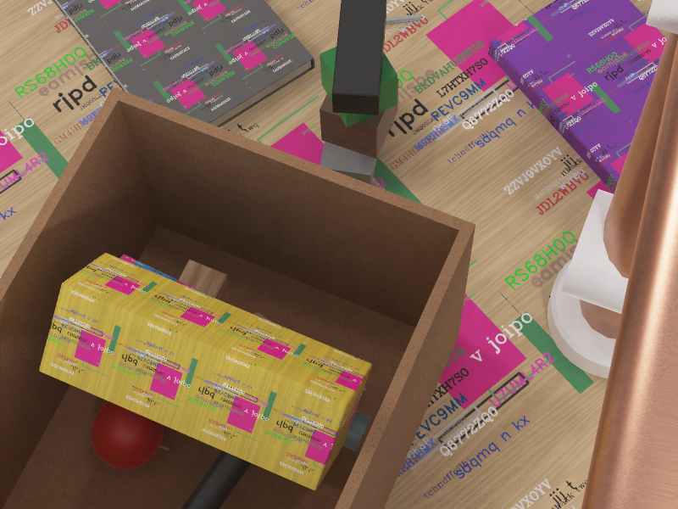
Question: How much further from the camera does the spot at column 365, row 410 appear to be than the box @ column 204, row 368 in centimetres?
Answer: ~23.9 cm.

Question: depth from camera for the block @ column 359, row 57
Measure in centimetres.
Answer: ~114.6 cm.

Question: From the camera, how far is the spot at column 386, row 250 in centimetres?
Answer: ~109.7 cm.

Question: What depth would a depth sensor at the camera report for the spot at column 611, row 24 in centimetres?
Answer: ~132.1 cm.

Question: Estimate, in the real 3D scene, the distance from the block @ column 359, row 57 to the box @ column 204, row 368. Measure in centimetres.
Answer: ~33.3 cm.

